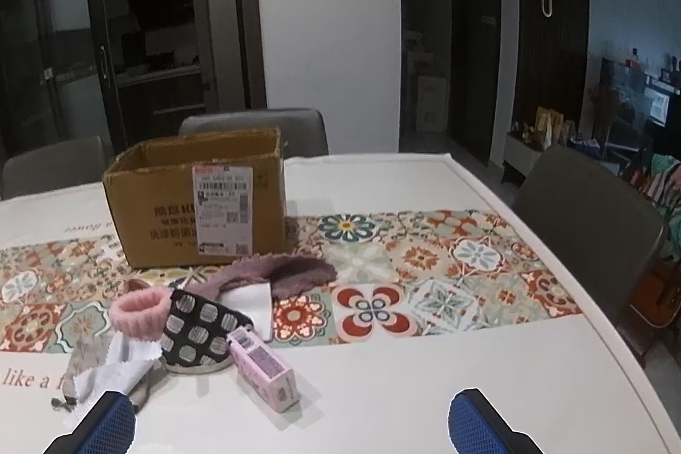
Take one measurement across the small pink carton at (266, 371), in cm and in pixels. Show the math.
Real span ≈ 8.5 cm
Edges: (231, 333), (295, 403)
Span in the image = √((295 − 231)² + (403 − 333)²) = 95 px
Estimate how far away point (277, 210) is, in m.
0.467
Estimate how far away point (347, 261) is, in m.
0.514
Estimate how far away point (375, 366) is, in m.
0.366
